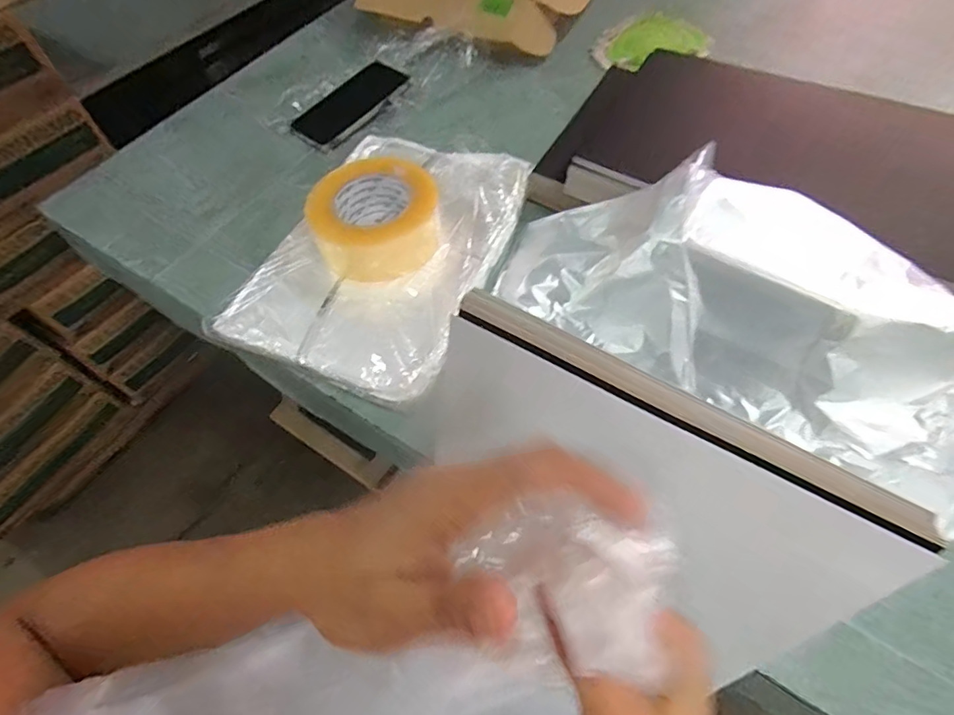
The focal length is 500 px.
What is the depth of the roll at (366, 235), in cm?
51.0
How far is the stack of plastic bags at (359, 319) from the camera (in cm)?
52.5
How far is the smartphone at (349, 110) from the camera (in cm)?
68.0
